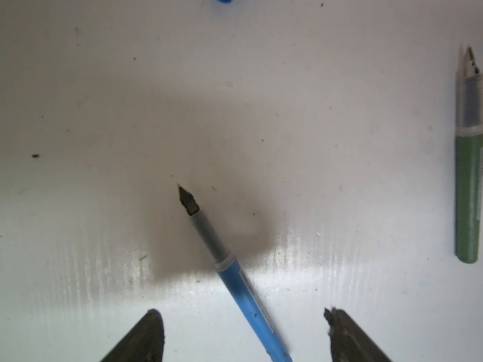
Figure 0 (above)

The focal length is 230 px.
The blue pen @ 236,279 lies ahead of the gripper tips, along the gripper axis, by 2.7cm.
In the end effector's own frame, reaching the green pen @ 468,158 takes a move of 13.1cm to the right, 4.7cm up and 6.3cm forward.
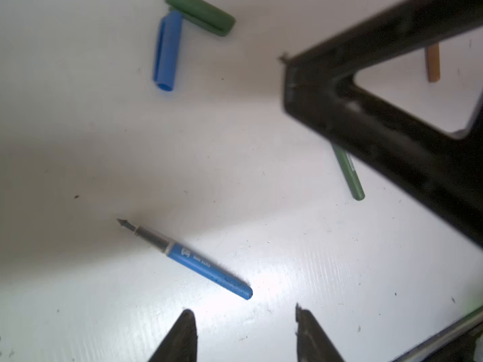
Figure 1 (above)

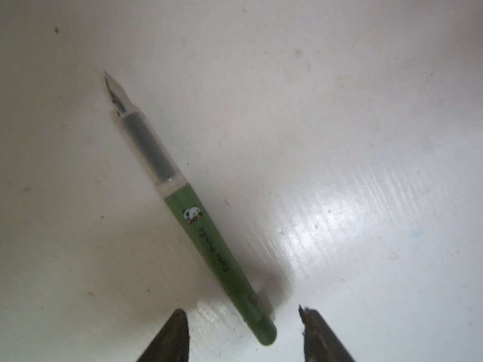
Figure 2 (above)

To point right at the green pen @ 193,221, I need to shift 2.2cm to the left and 3.6cm up.
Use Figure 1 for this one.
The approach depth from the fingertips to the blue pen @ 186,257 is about 8.0cm.
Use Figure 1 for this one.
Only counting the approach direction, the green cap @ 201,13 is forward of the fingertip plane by 16.8cm.
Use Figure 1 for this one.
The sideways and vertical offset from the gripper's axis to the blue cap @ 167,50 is 6.1cm to the left and 10.4cm up.
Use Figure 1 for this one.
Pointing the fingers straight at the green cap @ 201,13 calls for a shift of 3.5cm to the left and 13.0cm up.
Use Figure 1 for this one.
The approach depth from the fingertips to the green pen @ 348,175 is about 15.0cm.
